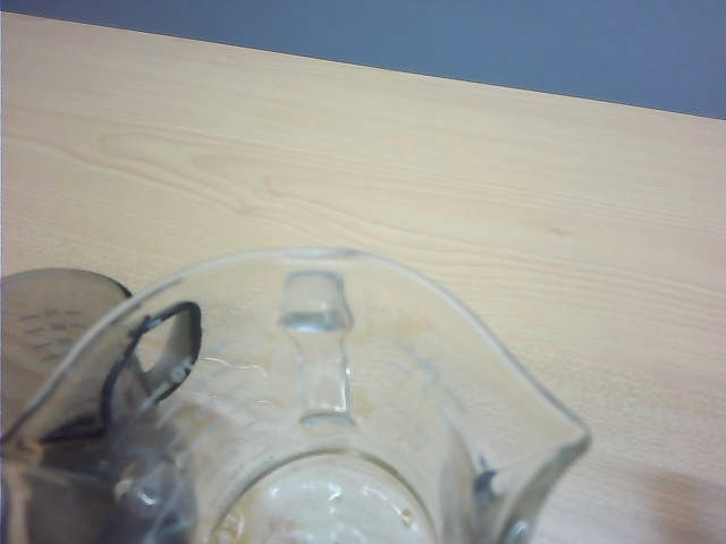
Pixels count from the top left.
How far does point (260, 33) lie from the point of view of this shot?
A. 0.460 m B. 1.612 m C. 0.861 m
A. 0.460 m
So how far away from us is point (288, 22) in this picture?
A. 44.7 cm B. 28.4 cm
A. 44.7 cm
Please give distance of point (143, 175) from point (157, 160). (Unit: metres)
0.017 m
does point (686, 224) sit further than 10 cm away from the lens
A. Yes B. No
A. Yes
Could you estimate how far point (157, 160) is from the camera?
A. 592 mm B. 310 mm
B. 310 mm
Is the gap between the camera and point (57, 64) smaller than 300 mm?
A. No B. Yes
A. No
